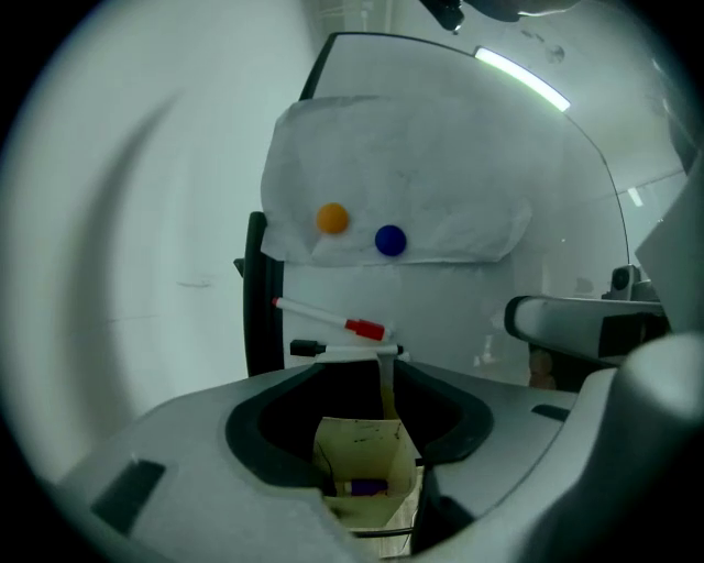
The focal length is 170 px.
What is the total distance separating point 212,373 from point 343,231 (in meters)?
0.488

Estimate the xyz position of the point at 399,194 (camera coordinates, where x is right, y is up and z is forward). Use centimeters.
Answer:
(4.5, 8.5, 14.9)

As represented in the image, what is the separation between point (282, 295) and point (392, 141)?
0.199 m

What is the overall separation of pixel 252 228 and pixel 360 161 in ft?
0.421

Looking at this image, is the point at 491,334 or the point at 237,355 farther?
the point at 237,355

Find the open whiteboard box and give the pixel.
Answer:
(363, 441)

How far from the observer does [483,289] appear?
0.148 metres

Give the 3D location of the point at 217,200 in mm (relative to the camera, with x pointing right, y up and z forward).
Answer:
(-373, 219, 351)

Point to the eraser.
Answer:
(365, 485)

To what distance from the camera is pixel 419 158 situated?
0.144 metres

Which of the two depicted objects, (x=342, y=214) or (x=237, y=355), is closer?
(x=342, y=214)

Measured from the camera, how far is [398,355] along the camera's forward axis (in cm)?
15.2

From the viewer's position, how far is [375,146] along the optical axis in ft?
0.480

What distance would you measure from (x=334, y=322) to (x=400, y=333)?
6.5 centimetres

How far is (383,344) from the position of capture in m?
0.154

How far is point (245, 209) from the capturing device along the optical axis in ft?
1.136

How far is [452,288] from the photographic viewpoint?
0.151 meters

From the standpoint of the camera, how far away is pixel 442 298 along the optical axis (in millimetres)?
152
